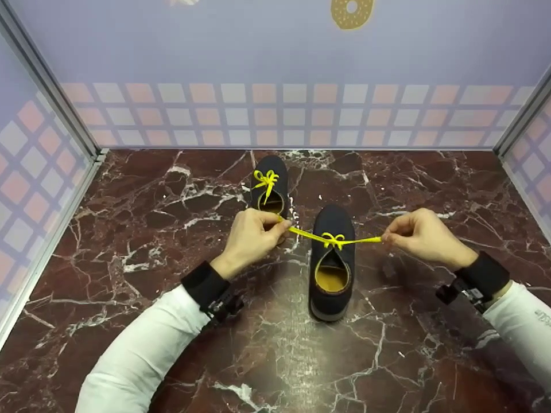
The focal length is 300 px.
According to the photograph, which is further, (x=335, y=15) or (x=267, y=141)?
(x=267, y=141)

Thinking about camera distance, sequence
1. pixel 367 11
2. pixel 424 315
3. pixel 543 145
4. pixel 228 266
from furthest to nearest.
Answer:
pixel 543 145, pixel 367 11, pixel 424 315, pixel 228 266

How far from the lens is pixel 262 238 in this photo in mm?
517

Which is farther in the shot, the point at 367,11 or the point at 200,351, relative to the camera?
the point at 367,11

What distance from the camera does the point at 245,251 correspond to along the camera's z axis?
1.663 feet

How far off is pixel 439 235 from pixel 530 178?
20.66 inches

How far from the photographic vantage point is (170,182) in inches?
31.45

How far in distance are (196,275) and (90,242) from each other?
1.158ft

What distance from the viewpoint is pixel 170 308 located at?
45.2 cm

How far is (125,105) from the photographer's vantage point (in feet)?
2.67

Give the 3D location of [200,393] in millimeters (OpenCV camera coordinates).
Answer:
(-123, 307, 496)

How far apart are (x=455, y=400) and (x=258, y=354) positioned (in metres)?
0.34

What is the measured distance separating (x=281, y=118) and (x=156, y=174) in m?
0.37

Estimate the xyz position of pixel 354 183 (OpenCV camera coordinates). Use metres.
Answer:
(0.209, -0.061, 0.780)

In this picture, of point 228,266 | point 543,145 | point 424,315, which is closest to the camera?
point 228,266

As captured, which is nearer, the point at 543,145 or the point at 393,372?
the point at 393,372

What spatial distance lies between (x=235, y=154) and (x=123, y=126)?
318 mm

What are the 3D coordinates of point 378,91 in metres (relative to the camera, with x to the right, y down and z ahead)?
(0.265, -0.294, 0.761)

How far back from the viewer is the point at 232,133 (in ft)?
2.87

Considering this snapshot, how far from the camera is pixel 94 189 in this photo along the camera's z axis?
787 mm

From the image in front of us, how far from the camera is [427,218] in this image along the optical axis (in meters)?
0.51

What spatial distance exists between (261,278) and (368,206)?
1.043ft

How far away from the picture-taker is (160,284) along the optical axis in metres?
0.62
